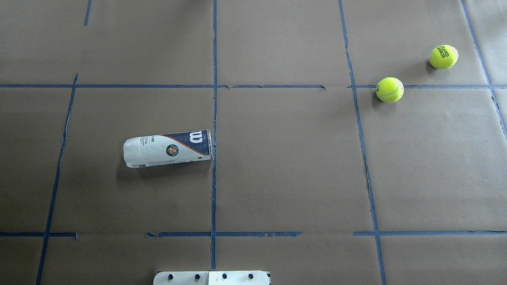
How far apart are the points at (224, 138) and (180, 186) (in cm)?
17.2
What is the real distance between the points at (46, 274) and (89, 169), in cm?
25.3
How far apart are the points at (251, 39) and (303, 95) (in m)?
0.234
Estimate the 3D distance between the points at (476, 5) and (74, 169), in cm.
133.0
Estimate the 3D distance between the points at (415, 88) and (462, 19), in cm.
31.7
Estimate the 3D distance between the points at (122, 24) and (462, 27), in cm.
105.7
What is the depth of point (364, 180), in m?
0.806
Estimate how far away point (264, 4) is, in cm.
100.6
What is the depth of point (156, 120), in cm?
86.0
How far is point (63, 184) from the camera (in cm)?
79.3
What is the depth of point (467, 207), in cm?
79.0
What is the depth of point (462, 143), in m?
0.847
